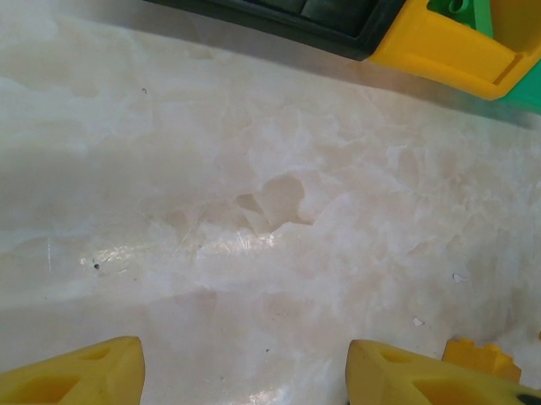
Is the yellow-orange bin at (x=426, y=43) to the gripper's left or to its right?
right

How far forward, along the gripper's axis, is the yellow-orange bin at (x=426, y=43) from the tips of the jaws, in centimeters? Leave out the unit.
13.2

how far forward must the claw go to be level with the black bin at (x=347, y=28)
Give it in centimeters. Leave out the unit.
11.3

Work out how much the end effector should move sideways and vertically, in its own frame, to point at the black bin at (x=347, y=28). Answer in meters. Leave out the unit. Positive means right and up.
0.045, 0.080

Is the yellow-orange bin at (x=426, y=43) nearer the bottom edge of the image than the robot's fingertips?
no

